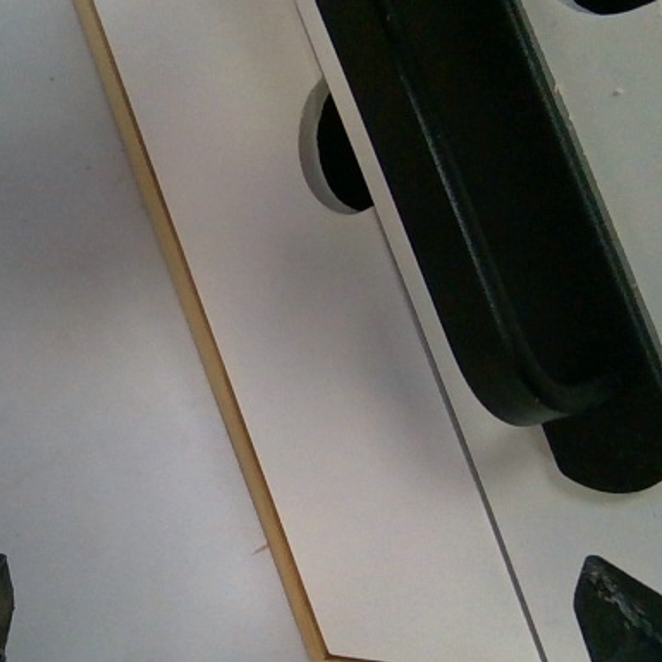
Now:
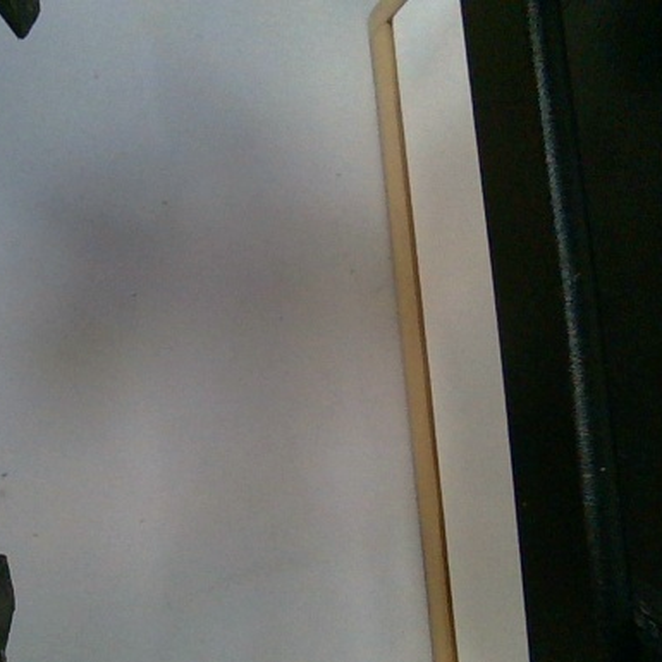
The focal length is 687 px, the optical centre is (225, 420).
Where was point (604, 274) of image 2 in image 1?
moved
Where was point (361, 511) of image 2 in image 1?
[151, 386]
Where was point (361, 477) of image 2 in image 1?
[144, 354]
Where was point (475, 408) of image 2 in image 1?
[222, 257]
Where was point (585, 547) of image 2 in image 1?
on the gripper
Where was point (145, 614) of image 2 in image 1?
out of view
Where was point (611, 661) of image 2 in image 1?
on the gripper
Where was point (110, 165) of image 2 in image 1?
out of view
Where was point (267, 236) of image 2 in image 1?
out of view
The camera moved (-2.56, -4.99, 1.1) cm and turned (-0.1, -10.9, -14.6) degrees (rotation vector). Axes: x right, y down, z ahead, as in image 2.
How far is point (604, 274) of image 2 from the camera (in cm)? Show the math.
Same point in image 1: it moved, so can't triangulate
Depth by eye ≈ 9.1 cm
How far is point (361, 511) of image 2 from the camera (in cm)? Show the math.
Same point in image 1: (151, 386)
Lens distortion: small
With the camera's turn undone = (151, 386) rotated by (0.1, 10.9, 14.6) degrees = (292, 384)
Shift in y = 384 − 511 = -127 px
Pixels from centre = 384 − 420 = -36 px
Depth = (focal length × move down − pixels from centre × move ahead) ÷ shift = (687 × (-4.99) − (-36) × 1.1) ÷ (-127) = (-3428.13 − (-39.6)) ÷ (-127) = -3388.53 ÷ (-127) = 26.7 cm
